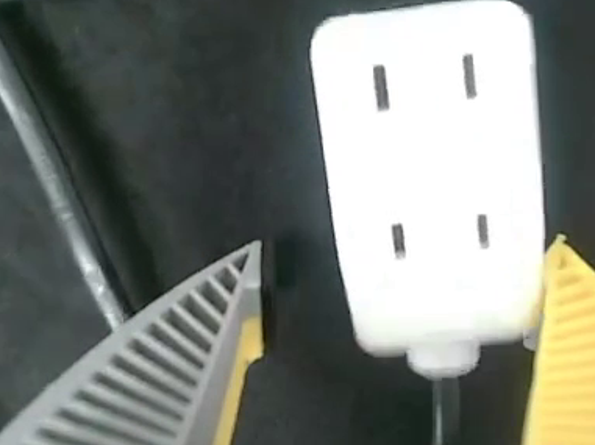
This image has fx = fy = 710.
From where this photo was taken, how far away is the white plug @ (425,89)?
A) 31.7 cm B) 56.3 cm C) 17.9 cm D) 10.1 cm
D) 10.1 cm
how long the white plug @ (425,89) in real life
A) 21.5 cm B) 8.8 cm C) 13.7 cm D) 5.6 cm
D) 5.6 cm
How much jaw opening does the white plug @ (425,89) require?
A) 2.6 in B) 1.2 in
B) 1.2 in
